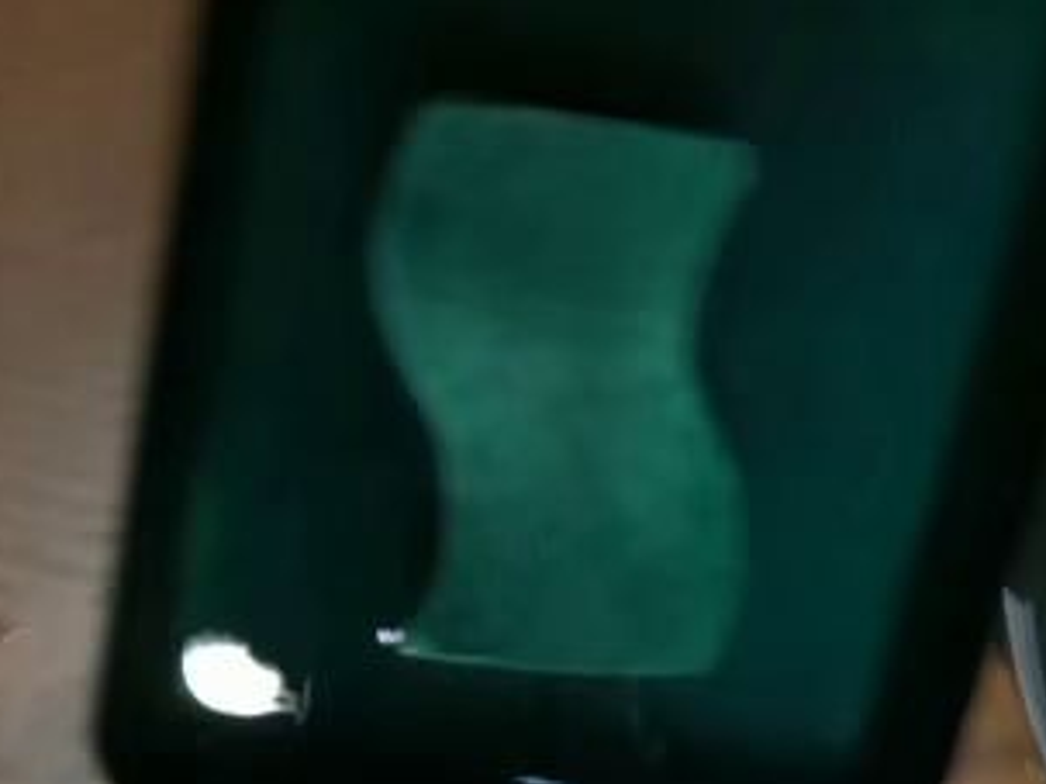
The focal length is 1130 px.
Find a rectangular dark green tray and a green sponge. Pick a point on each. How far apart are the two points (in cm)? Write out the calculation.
Rectangular dark green tray: at (174, 443), depth ≈ 24.0 cm
Green sponge: at (567, 392), depth ≈ 23.1 cm
Difference across the image ≈ 8.6 cm
Depth difference = 24.0 - 23.1 = 0.9 cm
Straight-line distance = √(difference across the image² + depth difference²) = √(8.6² + 0.9²) = 8.6 cm
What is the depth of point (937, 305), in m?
0.267
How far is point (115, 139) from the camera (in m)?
0.225
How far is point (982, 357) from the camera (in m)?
0.271
